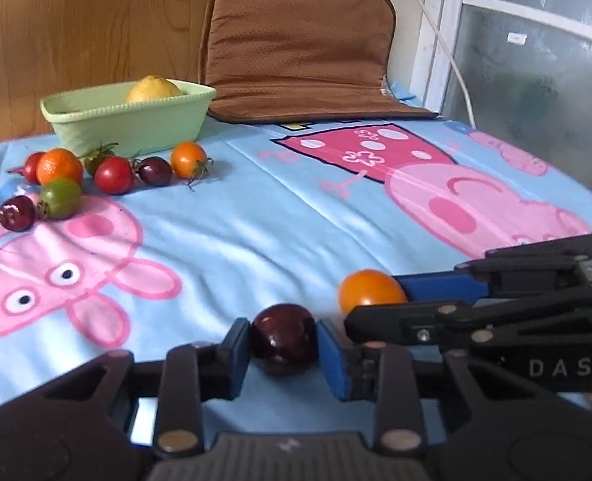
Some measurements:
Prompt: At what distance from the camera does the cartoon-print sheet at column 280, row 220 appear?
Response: About 25.3 centimetres.

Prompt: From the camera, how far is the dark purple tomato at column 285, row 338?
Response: About 14.3 centimetres.

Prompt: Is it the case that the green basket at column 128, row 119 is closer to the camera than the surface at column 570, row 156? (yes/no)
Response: Yes.

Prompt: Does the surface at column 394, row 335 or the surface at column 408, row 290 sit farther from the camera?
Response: The surface at column 408, row 290.

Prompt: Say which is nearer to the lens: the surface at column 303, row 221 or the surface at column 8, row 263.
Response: The surface at column 8, row 263.

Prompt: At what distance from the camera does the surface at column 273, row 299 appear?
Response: About 19.1 centimetres.

